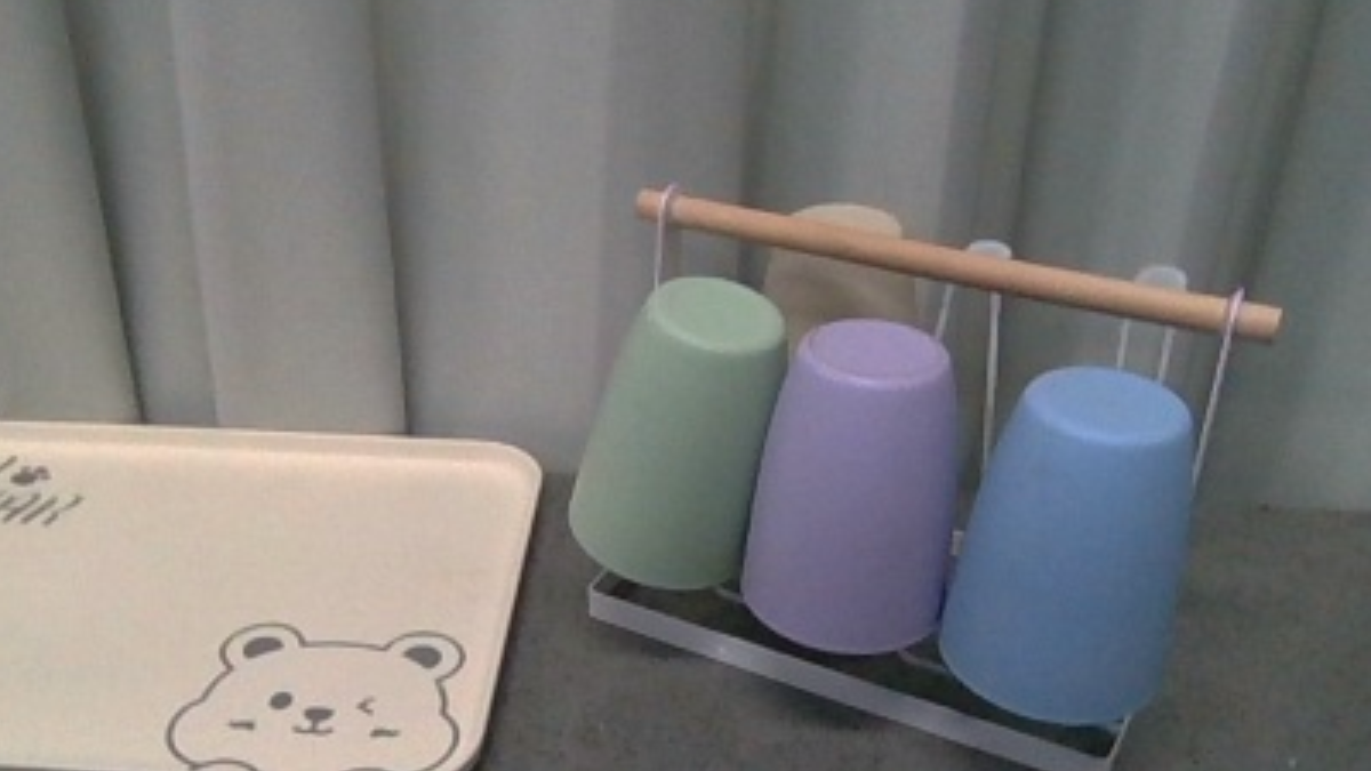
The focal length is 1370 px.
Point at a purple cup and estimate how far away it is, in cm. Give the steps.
Location: (851, 519)
Opposite edges: (832, 652), (883, 321)
Apparent span = √((883 - 832)² + (652 - 321)²) = 335 px
Real span ≈ 12.2 cm
Distance from the camera = focal length × real span / apparent span = 1370 × 12.2 / 335 = 49.9 cm
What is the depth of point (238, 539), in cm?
67.0
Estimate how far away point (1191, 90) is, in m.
0.606
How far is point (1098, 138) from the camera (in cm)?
64.8
